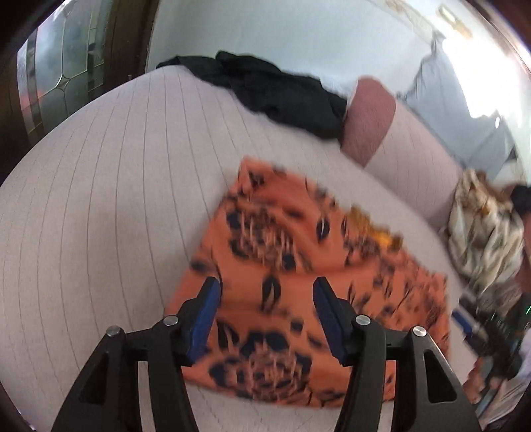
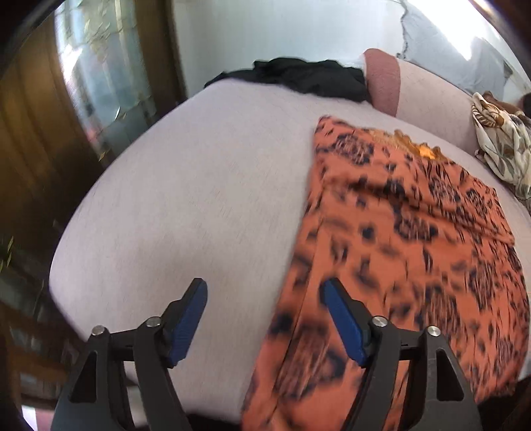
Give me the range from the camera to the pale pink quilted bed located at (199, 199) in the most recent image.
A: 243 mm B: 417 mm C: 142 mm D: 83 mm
A

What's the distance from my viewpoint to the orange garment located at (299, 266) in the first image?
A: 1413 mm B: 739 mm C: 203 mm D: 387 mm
C

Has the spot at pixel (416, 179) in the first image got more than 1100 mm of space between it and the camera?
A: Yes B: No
B

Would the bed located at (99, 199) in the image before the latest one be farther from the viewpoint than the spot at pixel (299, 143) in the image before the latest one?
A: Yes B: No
B

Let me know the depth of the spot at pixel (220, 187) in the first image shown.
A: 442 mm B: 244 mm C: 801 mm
B

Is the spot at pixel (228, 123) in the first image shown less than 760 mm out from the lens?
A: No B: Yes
B

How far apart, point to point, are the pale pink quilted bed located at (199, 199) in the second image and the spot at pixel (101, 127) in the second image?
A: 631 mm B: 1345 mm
A

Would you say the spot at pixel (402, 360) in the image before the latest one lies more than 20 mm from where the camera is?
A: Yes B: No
A

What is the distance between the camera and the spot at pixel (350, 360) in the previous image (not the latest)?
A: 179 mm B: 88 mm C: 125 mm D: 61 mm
D

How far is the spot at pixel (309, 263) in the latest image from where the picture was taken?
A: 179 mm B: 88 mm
A

